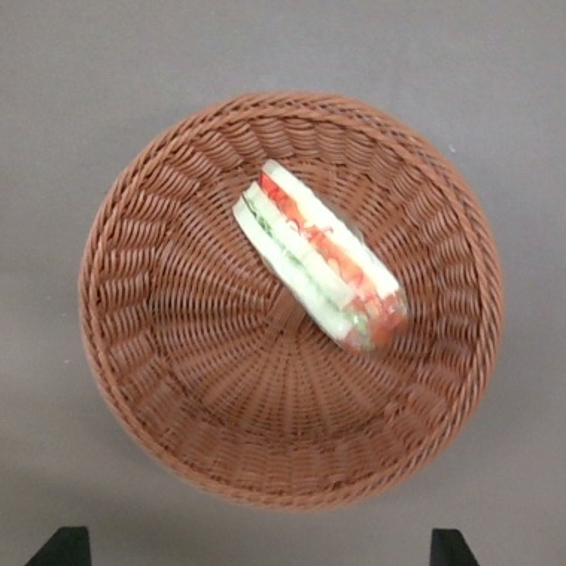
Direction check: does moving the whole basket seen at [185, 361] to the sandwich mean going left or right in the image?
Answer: right
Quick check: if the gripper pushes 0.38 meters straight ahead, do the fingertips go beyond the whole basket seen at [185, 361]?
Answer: yes
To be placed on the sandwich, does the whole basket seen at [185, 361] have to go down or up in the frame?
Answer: up
